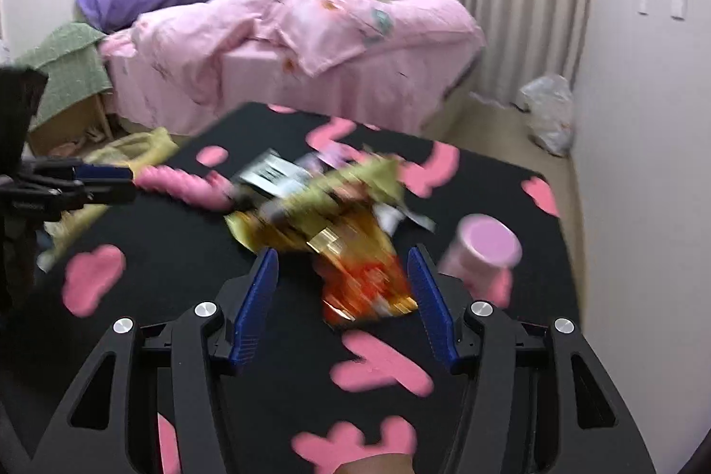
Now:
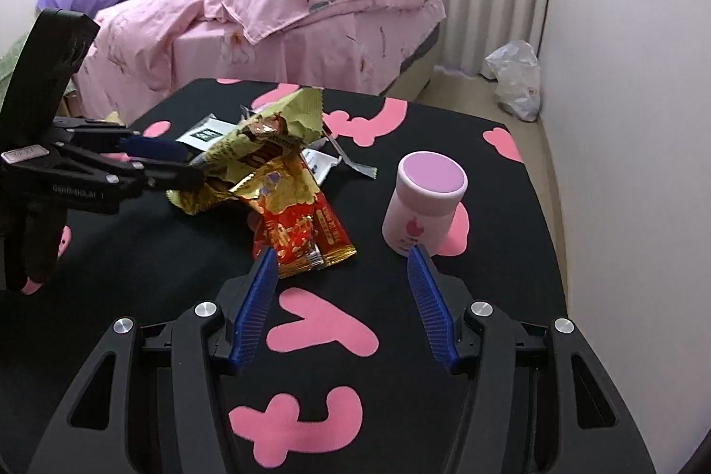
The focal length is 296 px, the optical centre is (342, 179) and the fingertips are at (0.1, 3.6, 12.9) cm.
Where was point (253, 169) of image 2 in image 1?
[328, 223]
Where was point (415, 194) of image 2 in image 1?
[478, 262]
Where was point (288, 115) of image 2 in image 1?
[371, 182]
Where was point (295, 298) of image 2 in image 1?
[358, 339]
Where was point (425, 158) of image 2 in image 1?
[487, 228]
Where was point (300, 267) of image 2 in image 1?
[368, 315]
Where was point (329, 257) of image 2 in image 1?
[396, 309]
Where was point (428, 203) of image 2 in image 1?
[487, 269]
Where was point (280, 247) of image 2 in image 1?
[353, 299]
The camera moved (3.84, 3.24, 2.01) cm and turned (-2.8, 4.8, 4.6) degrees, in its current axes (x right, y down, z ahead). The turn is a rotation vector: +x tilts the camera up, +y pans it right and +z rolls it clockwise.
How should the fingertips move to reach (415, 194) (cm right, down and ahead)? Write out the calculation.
Same point in image 1: (478, 262)
Lens distortion: too large to triangulate
Estimated depth ≈ 18.6 cm
Right of the camera = (x - centre x) · depth / focal length = (415 - 342) · 18.6 / 296 = 4.6 cm
Down from the camera = (y - centre y) · depth / focal length = (194 - 179) · 18.6 / 296 = 0.9 cm
Offset = (right, down, depth) - fingertips = (4.6, 0.9, 18.6) - (0.1, 3.6, 12.9) = (4.5, -2.7, 5.7) cm
Between the fingers? no
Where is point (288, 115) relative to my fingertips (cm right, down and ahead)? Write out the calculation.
Same point in image 1: (371, 182)
Lens distortion: small
With the camera's turn undone = (371, 182) rotated by (2.8, -4.8, -4.6) degrees = (346, 166)
Shift in x = 346 - 288 = 58 px
Pixels from centre = 346 - 342 = 4 px
Depth = (focal length · move right - pixels from centre · move ahead) / shift = (296 · 3.84 - 4 · 2.01) / 58 = (1136.64 - 8.04) / 58 = 1128.6 / 58 = 19.5 cm
Right of the camera = (x - centre x) · depth / focal length = (288 - 342) · 19.5 / 296 = -3.6 cm
Down from the camera = (y - centre y) · depth / focal length = (115 - 179) · 19.5 / 296 = -4.2 cm
Offset = (right, down, depth) - fingertips = (-3.6, -4.2, 19.5) - (0.1, 3.6, 12.9) = (-3.7, -7.8, 6.6) cm
Between the fingers? no
